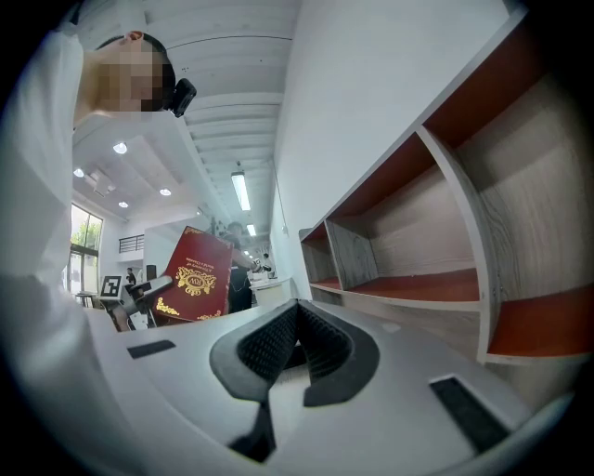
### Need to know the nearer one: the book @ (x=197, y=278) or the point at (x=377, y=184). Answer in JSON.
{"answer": "point at (x=377, y=184)"}

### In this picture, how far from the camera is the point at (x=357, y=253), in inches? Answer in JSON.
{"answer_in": 15.3}

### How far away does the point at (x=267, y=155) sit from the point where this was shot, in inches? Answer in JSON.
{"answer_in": 81.2}

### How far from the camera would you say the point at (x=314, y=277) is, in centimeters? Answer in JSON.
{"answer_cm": 66.1}

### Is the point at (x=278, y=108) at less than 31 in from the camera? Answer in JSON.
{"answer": false}

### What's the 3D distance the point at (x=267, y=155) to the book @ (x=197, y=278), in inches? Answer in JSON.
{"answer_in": 87.7}

